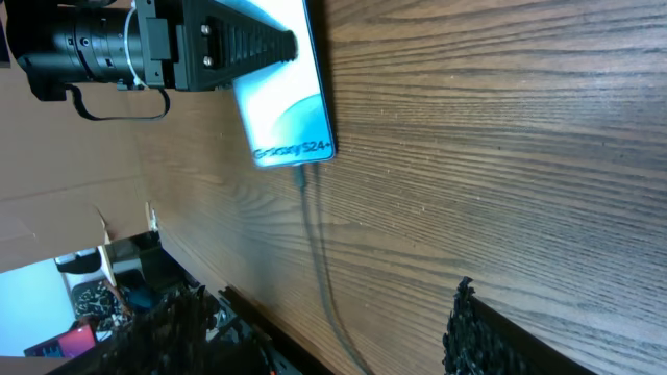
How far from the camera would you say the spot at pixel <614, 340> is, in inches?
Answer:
about 7.0 in
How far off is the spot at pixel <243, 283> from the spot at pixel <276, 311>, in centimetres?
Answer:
about 9.4 cm
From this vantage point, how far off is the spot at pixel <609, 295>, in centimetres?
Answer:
about 17.4 cm
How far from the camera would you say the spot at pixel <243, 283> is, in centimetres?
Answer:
about 53.4 cm
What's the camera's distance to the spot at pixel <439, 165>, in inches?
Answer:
about 9.0 in
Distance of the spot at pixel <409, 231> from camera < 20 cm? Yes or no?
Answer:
no
